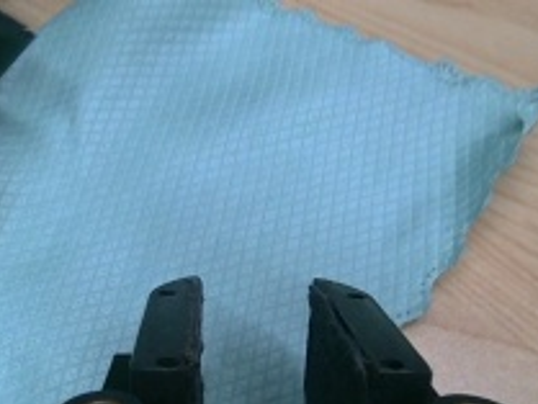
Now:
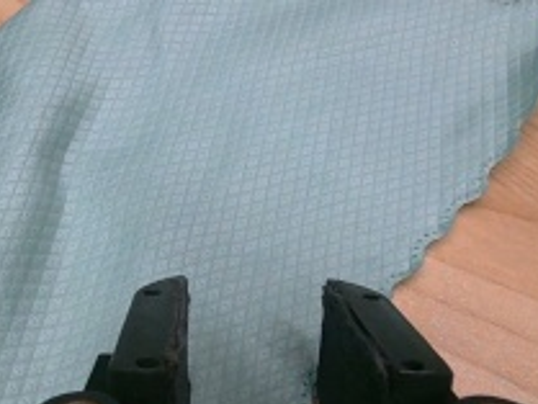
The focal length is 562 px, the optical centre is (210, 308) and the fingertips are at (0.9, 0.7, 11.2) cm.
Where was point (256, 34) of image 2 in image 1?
[184, 121]
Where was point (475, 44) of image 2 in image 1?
[421, 130]
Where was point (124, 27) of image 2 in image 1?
[42, 118]
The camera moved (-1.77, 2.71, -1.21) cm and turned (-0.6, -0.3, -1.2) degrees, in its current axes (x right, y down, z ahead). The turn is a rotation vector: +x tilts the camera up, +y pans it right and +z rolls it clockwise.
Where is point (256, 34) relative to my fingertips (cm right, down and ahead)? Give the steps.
Match in image 1: (184, 121)
Lens distortion: small
Corrected for the turn = (184, 121) rotated by (0.6, 0.3, 1.2) degrees = (191, 114)
Parallax in y = 114 - 34 = 80 px
Pixels from centre = 114 - 308 = -194 px
Depth = (focal length · move down - pixels from centre · move ahead) / parallax = (562 · 2.71 - (-194) · (-1.21)) / 80 = (1523.02 - 234.74) / 80 = 1288.28 / 80 = 16.1 cm
Right of the camera = (x - centre x) · depth / focal length = (256 - 210) · 16.1 / 562 = 1.3 cm
Down from the camera = (y - centre y) · depth / focal length = (34 - 308) · 16.1 / 562 = -7.8 cm
From the fingertips = (right, down, depth) - fingertips = (1.3, -7.8, 16.1) - (0.9, 0.7, 11.2) = (0.4, -8.5, 4.9) cm
Between the fingers? no
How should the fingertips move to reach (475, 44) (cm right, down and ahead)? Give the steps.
Match in image 1: (421, 130)
Lens distortion: small
Corrected for the turn = (421, 130) rotated by (0.6, 0.3, 1.2) degrees = (429, 128)
Parallax in y = 128 - 44 = 84 px
Pixels from centre = 128 - 308 = -180 px
Depth = (focal length · move down - pixels from centre · move ahead) / parallax = (562 · 2.71 - (-180) · (-1.21)) / 84 = (1523.02 - 217.8) / 84 = 1305.22 / 84 = 15.5 cm
Right of the camera = (x - centre x) · depth / focal length = (475 - 210) · 15.5 / 562 = 7.3 cm
Down from the camera = (y - centre y) · depth / focal length = (44 - 308) · 15.5 / 562 = -7.3 cm
From the fingertips = (right, down, depth) - fingertips = (7.3, -7.3, 15.5) - (0.9, 0.7, 11.2) = (6.4, -8.0, 4.3) cm
Between the fingers? no
